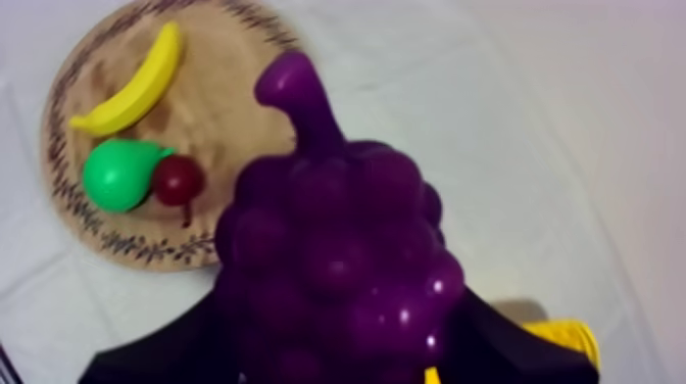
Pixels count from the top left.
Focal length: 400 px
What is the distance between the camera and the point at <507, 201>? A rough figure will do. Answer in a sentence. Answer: The camera sees the point at <507, 201> at a depth of 43 cm.
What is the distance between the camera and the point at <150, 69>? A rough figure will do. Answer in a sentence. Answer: The camera sees the point at <150, 69> at a depth of 33 cm.
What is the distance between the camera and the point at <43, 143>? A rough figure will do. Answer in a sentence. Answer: The camera sees the point at <43, 143> at a depth of 32 cm.
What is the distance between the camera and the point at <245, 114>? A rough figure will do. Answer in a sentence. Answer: The camera sees the point at <245, 114> at a depth of 37 cm.
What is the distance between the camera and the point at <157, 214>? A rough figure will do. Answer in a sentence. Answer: The camera sees the point at <157, 214> at a depth of 34 cm.
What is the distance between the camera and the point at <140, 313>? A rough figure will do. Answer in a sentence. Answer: The camera sees the point at <140, 313> at a depth of 32 cm.
